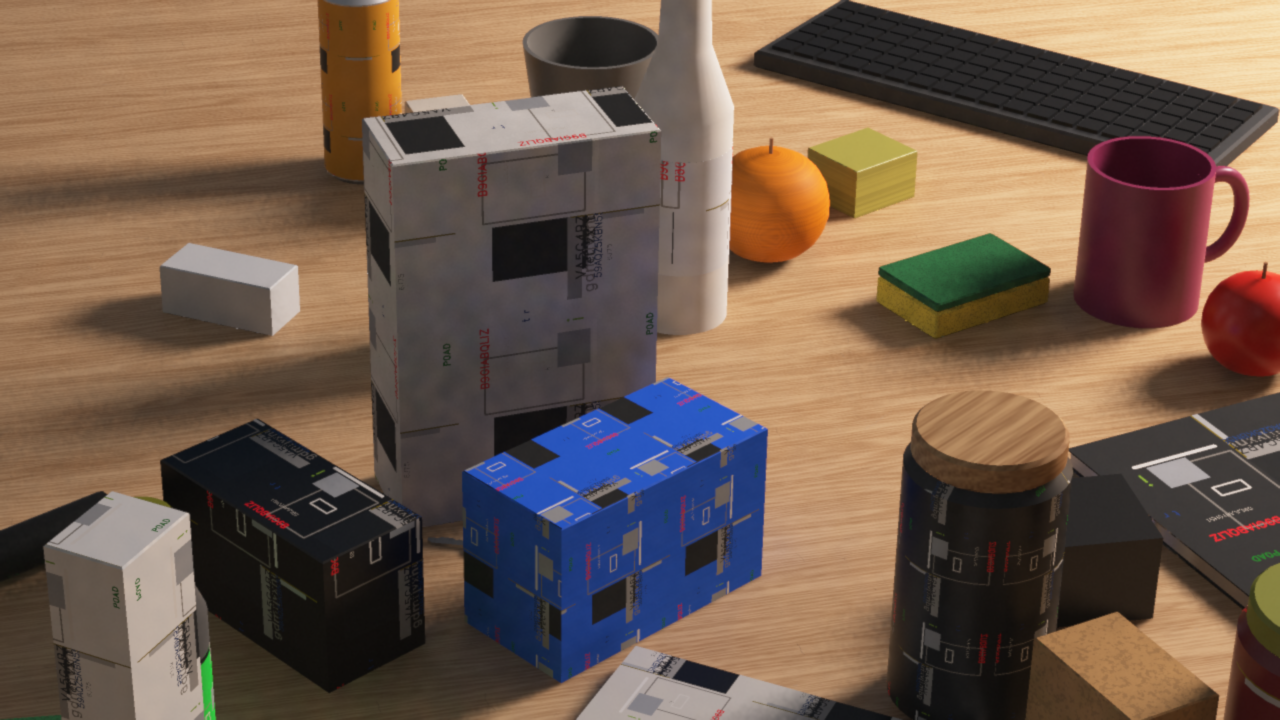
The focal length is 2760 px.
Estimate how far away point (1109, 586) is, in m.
1.401
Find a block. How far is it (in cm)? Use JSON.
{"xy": [865, 171], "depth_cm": 180.8}
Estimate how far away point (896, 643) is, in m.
1.324
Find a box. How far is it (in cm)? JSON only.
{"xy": [300, 553], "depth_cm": 132.2}
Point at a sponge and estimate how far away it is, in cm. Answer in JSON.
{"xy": [963, 285], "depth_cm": 168.4}
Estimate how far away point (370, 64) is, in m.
1.809
